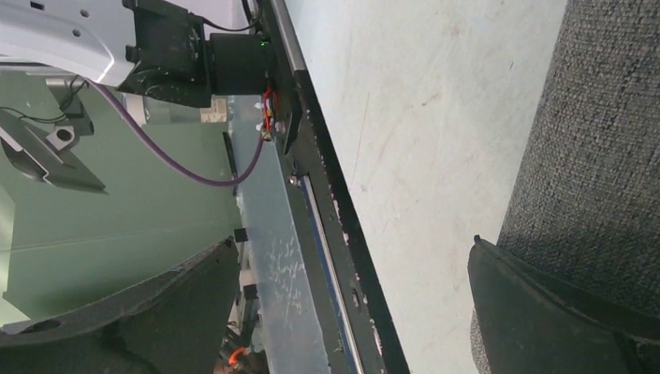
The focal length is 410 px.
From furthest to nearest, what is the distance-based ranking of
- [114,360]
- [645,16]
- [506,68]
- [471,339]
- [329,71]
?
[329,71]
[471,339]
[506,68]
[645,16]
[114,360]

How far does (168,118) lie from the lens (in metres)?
0.800

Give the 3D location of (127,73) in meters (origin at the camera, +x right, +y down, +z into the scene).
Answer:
(-0.174, -0.098, 0.362)

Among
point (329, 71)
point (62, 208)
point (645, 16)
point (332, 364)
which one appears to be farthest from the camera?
point (62, 208)

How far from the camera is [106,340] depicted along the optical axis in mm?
71

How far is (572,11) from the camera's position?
4.39 inches

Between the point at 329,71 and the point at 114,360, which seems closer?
the point at 114,360

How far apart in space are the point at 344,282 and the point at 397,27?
0.190 meters

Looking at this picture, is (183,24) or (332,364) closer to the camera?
(332,364)

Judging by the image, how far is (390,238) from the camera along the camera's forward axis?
0.769ft

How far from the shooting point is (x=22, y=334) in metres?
0.068

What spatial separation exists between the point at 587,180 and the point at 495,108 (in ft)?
0.148

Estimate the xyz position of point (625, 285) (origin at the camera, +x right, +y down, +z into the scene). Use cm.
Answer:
(8.0, 2.7, 10.3)

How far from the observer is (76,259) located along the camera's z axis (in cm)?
150.0

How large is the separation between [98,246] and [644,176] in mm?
1700

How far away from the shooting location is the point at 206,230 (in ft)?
5.270

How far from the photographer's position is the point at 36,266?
1.470 meters

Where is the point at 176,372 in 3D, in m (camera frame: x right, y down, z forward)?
(-0.036, 0.044, 0.096)

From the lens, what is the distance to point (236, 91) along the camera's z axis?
43.2 cm

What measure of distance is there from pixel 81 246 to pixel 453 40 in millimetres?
1652

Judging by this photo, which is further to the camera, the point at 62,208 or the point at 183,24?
the point at 62,208

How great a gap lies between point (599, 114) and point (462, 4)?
7.6cm

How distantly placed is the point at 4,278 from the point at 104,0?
152.3 centimetres
